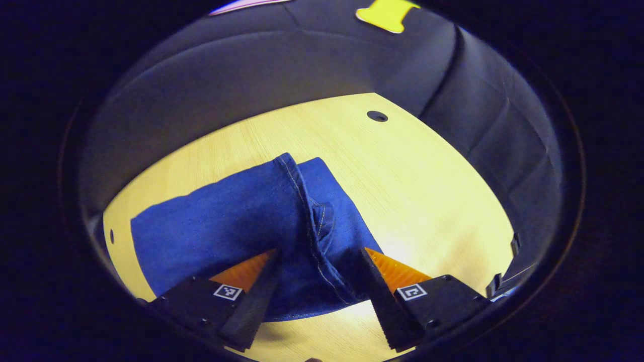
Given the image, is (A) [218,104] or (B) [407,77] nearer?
(A) [218,104]

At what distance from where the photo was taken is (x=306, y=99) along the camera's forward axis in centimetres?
34.1

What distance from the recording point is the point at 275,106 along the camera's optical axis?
317mm

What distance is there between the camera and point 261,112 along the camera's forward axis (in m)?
0.313

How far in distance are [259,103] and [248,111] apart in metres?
0.031

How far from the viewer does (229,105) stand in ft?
0.789

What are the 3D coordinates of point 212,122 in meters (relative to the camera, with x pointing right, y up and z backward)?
(-0.222, 0.143, -0.251)

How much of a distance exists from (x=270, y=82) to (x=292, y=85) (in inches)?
1.98

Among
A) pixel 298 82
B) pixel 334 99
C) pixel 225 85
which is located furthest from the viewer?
pixel 334 99

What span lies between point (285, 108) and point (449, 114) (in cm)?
66.0

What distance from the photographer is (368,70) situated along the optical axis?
11.71 inches

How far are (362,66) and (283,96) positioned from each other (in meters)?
0.210

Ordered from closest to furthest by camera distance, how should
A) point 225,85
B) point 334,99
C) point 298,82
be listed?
1. point 225,85
2. point 298,82
3. point 334,99

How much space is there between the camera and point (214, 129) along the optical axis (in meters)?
0.274

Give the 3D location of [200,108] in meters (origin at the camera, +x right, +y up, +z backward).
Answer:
(-0.218, 0.155, -0.201)

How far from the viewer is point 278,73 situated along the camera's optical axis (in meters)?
0.223

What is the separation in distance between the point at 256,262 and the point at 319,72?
37.6 centimetres

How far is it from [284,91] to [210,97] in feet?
0.511

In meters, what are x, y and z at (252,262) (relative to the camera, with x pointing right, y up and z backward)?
(-0.059, -0.077, -0.115)

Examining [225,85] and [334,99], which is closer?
[225,85]

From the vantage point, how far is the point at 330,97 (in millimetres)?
370

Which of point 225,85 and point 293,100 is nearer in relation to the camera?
point 225,85
